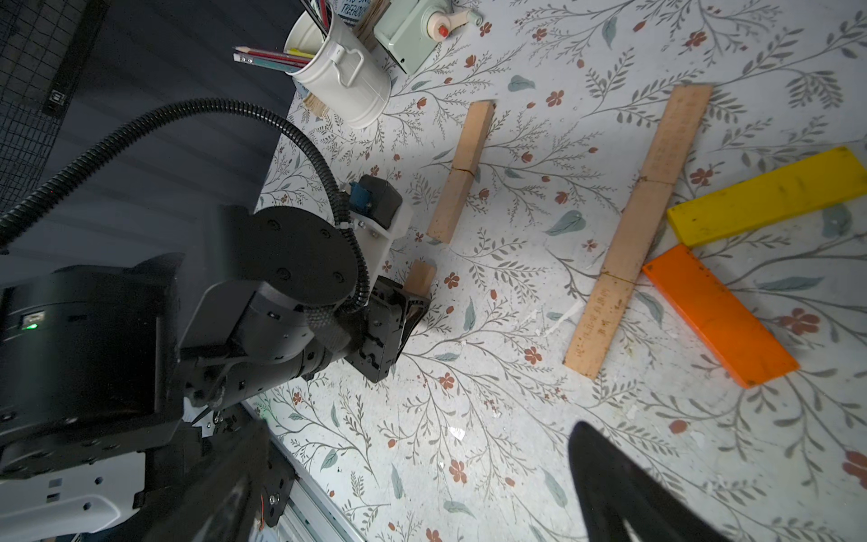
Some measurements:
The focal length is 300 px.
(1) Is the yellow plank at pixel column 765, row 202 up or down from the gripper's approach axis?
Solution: up
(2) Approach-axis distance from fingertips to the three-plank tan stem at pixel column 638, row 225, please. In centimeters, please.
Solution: 16.3 centimeters
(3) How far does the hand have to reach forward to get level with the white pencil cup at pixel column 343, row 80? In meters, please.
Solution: 0.369 meters
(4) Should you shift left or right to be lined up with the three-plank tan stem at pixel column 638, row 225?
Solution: right
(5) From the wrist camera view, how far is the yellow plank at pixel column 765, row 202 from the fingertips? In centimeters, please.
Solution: 26.6 centimeters
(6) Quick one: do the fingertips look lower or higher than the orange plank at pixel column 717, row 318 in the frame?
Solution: lower
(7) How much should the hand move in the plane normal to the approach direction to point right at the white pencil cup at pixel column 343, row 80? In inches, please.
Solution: 3.9 inches to the left / 4.4 inches up
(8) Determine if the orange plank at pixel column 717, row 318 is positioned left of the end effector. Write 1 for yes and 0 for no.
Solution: 0
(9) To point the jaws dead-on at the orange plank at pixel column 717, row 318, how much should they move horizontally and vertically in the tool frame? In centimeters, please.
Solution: 19.6 centimeters to the right / 3.1 centimeters down
